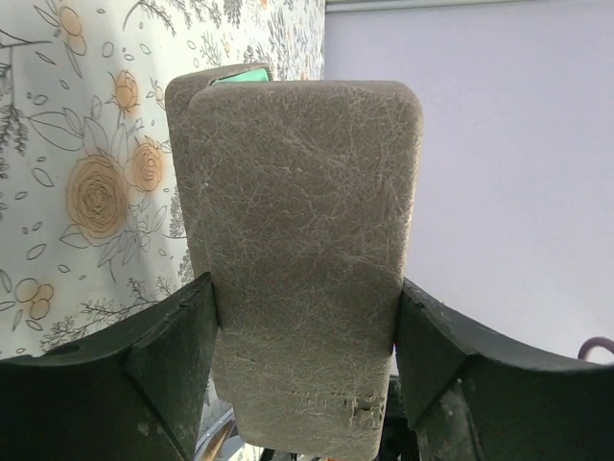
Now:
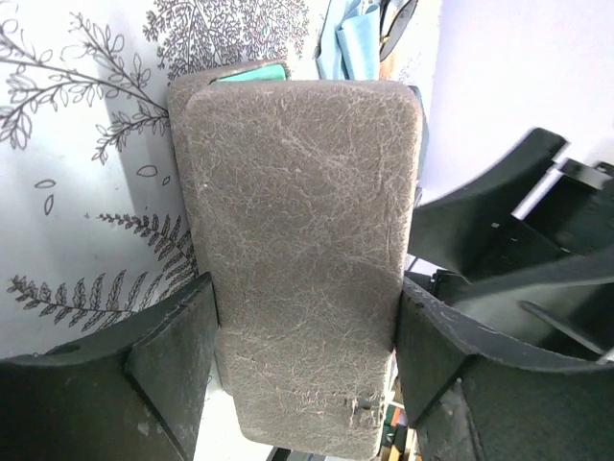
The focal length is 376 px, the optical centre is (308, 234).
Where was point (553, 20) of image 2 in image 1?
hidden
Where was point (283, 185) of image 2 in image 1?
moved
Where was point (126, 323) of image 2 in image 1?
on the gripper
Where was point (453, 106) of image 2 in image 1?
hidden
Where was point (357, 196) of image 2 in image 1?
moved
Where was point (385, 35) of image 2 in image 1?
hidden
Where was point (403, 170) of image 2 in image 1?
moved
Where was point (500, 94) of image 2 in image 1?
hidden
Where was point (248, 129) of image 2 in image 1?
moved
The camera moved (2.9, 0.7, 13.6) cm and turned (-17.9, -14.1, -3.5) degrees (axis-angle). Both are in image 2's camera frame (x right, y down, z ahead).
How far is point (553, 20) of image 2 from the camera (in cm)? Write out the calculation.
Match in image 1: hidden, so can't triangulate
Depth by eye ≈ 59.8 cm
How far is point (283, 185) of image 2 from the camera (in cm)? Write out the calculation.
Match in image 1: it moved, so can't triangulate
Depth by eye ≈ 10.9 cm
